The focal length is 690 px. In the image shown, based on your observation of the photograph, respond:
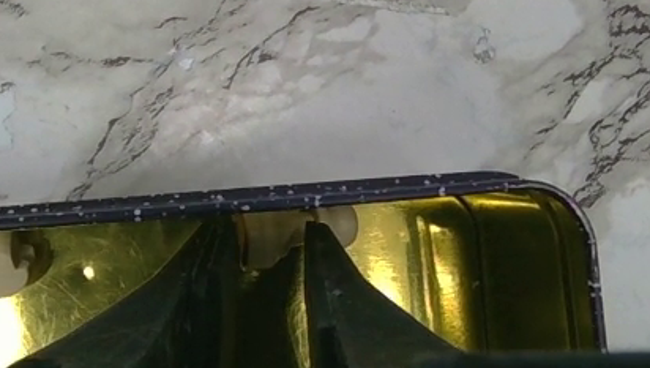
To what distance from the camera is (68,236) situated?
0.512ft

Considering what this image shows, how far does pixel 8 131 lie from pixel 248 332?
7.4 cm

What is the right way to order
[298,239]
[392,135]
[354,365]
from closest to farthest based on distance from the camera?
1. [354,365]
2. [298,239]
3. [392,135]

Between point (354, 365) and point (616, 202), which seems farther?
point (616, 202)

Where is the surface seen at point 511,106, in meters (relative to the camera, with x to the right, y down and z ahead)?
(0.049, -0.021, 0.183)

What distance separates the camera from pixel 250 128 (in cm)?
16.8

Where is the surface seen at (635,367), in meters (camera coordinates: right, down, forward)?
(0.015, 0.009, 0.035)

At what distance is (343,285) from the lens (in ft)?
0.34

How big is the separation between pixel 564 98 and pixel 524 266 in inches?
2.25

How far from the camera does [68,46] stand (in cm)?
15.9

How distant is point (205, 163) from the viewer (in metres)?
0.17

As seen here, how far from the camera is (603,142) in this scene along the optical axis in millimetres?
188

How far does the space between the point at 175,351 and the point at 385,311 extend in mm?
29

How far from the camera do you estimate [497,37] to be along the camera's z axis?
0.18 m

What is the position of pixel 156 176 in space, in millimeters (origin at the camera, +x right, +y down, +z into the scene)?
(-41, -2, 163)

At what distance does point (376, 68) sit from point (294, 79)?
0.02 meters

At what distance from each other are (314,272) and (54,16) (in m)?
0.10

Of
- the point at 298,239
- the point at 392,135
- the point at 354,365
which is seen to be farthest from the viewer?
the point at 392,135

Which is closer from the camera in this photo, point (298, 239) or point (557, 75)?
point (298, 239)

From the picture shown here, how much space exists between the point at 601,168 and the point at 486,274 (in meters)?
0.05

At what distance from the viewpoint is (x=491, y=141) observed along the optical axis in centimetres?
18.1

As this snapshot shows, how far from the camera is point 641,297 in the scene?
189 mm
